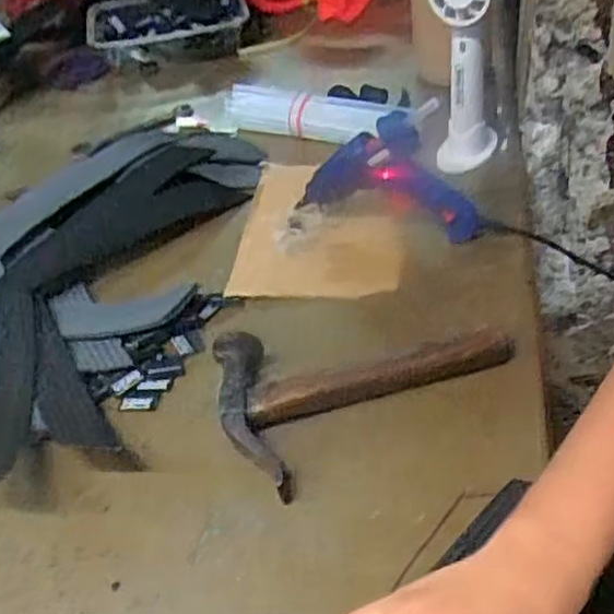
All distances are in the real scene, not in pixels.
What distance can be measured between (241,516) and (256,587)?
0.159 ft

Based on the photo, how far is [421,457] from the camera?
423 millimetres

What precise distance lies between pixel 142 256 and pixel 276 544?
29.6cm

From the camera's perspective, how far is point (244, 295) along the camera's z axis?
1.798ft

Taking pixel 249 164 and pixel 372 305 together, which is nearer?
pixel 372 305

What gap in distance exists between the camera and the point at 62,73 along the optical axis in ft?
3.194

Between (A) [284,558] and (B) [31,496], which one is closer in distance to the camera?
(A) [284,558]

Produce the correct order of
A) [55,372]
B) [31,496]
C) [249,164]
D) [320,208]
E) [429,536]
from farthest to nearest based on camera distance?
1. [249,164]
2. [320,208]
3. [55,372]
4. [31,496]
5. [429,536]

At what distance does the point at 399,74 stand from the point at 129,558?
594 millimetres

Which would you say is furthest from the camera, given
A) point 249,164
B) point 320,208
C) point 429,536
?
point 249,164

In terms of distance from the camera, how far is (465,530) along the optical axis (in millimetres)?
373

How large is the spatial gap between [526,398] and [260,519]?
18.3 cm

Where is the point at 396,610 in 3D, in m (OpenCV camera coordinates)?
(0.039, 0.136, 0.301)

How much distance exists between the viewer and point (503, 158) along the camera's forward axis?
64.2 centimetres

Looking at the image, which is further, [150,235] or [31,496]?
[150,235]

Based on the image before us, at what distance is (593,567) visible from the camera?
0.993 ft

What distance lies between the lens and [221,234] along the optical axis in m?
0.625

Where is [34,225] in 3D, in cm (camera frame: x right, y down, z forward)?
(-21.6, -6.1, 62.7)

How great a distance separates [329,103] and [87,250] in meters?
0.253

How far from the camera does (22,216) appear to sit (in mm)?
637

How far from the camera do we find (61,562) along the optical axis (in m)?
0.408

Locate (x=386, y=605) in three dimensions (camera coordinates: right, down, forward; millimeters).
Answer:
(36, 137, 309)

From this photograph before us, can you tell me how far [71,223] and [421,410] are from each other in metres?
0.331
